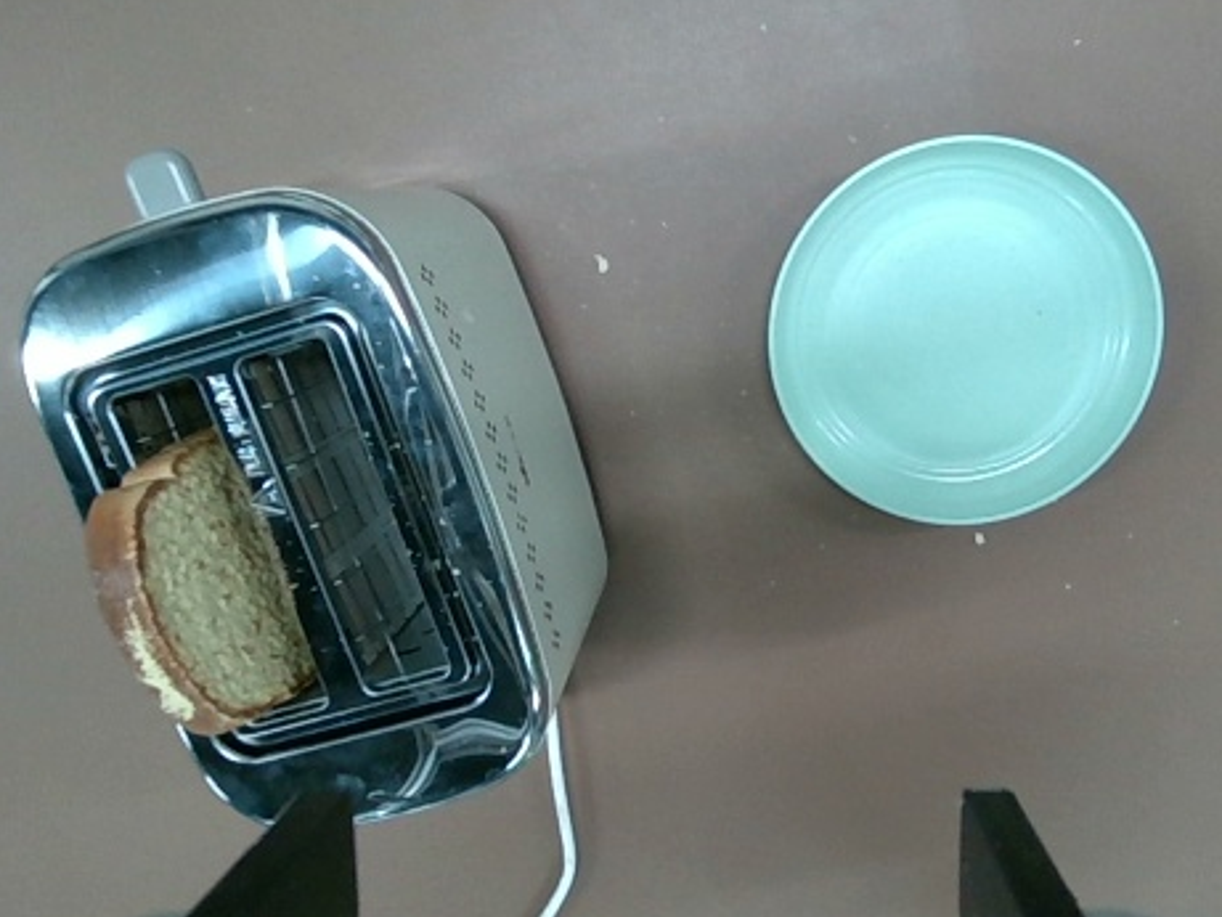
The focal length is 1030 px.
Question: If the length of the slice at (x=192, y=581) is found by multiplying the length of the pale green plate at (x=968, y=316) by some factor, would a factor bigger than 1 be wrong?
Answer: yes

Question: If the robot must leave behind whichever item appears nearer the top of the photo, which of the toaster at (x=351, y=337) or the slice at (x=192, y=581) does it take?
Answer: the slice

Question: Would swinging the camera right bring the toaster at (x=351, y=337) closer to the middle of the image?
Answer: no

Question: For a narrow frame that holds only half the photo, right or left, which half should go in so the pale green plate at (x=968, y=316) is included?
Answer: right

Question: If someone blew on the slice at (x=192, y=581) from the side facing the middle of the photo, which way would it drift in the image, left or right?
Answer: left

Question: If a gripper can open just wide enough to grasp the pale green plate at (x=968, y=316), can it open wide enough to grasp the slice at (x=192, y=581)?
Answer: yes

